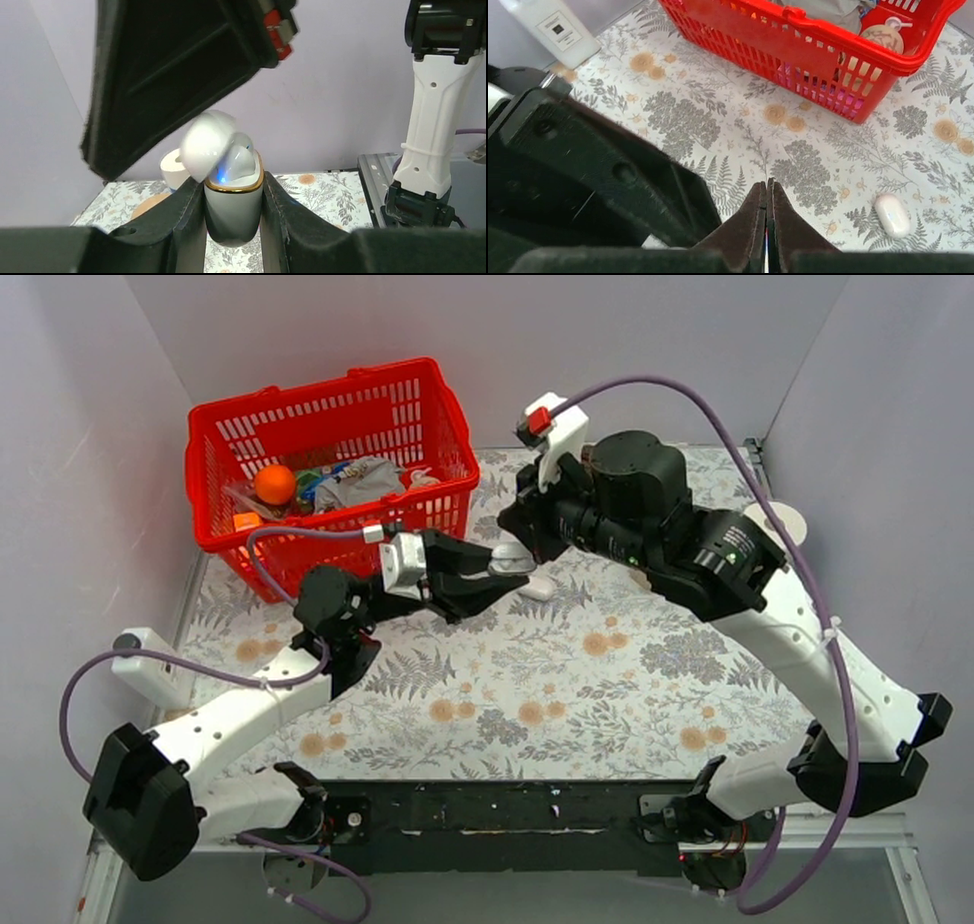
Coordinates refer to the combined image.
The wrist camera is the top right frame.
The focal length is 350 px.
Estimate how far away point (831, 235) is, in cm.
53.1
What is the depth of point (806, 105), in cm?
61.3
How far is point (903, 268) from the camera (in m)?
0.03
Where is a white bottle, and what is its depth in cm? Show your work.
Location: (541, 14)
Edge pixels: (530, 34), (565, 3)
Apparent size = √((565 - 530)² + (34 - 3)²) = 47 px
Real size ≈ 7.5 cm
Distance from the camera = focal length · real size / apparent size = 350 · 7.5 / 47 = 55.9 cm
